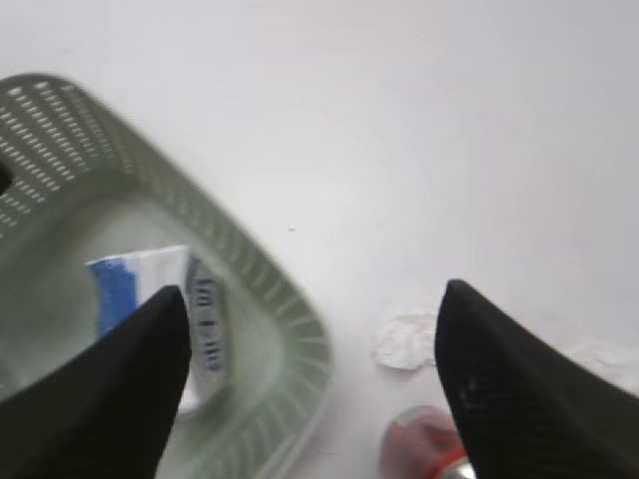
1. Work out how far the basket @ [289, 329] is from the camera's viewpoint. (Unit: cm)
33.9 cm
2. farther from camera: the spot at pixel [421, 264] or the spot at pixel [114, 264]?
The spot at pixel [421, 264]
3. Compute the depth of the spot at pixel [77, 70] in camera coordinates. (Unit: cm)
39.3 cm
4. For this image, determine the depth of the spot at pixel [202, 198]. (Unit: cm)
32.9 cm
